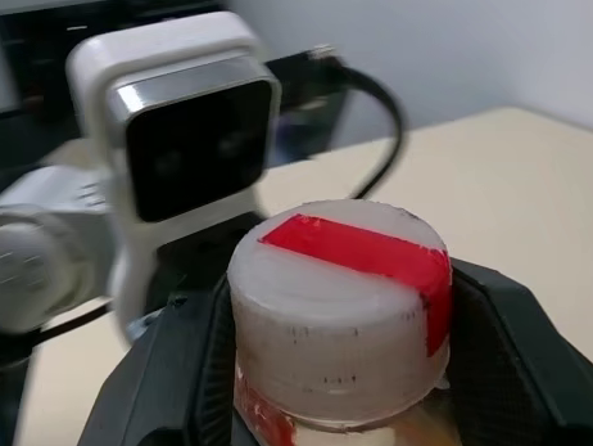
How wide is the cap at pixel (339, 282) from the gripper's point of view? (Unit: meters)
~0.035 m
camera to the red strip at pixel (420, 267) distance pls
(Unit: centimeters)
~8.1 cm
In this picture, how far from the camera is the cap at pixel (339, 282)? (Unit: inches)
~3.2 in
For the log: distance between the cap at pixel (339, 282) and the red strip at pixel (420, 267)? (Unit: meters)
~0.013 m
